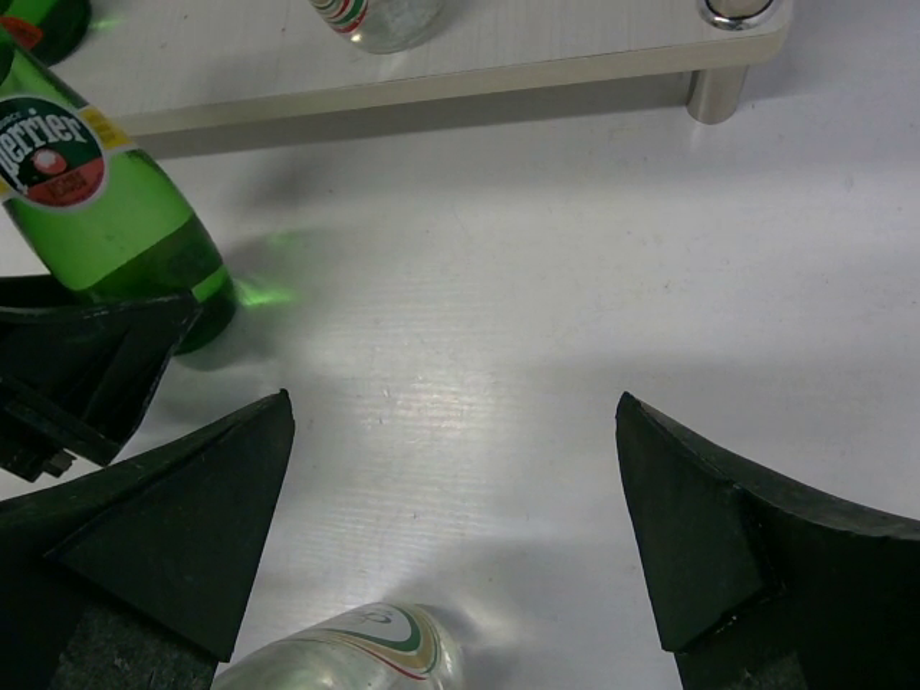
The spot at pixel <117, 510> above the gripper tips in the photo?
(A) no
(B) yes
A

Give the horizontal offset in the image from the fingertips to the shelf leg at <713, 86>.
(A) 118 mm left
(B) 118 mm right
B

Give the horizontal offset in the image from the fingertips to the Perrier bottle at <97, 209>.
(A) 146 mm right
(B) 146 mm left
B

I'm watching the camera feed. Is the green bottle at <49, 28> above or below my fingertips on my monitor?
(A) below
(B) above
B

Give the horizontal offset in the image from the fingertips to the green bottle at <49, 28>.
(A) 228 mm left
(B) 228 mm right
A

